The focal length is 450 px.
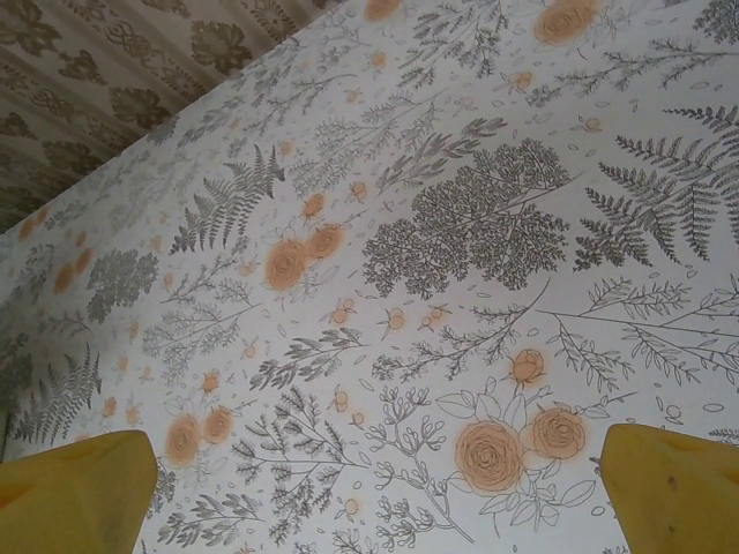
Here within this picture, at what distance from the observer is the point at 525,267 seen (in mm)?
281

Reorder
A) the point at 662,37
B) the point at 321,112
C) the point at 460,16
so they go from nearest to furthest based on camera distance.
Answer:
the point at 662,37, the point at 460,16, the point at 321,112

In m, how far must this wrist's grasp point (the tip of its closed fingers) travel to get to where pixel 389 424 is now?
0.209

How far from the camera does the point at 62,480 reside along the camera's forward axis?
7.0cm

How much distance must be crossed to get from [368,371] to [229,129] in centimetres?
32.3

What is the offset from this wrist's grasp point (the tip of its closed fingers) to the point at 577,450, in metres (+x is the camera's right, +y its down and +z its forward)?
(0.107, 0.057, 0.143)

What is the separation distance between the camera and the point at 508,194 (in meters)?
0.302

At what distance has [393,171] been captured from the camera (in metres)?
0.357

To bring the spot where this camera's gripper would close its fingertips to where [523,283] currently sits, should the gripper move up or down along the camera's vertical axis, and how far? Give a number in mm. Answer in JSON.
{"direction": "up", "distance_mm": 31}

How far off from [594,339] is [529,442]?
0.068m

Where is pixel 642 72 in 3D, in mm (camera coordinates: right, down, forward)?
(171, -130, 282)

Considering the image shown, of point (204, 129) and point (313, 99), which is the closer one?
point (313, 99)

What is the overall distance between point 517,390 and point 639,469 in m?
0.185

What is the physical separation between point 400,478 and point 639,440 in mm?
221

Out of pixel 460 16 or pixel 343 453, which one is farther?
pixel 460 16

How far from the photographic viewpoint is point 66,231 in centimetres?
60.2

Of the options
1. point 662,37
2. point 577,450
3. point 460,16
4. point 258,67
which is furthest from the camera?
point 258,67

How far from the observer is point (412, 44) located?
39.0 cm

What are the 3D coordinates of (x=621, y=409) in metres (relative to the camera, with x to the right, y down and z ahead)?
(0.130, 0.069, 0.233)

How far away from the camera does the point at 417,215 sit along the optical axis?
0.333m

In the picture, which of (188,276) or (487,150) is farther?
(188,276)

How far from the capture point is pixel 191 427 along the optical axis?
37.8cm

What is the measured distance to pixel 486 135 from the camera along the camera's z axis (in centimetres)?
32.5

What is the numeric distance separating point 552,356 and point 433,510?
4.49 inches

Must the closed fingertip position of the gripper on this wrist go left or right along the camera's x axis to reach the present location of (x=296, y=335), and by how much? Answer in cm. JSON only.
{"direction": "left", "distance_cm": 6.1}

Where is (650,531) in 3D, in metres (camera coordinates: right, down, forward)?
(0.050, 0.046, 0.080)

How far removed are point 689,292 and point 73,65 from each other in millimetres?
620
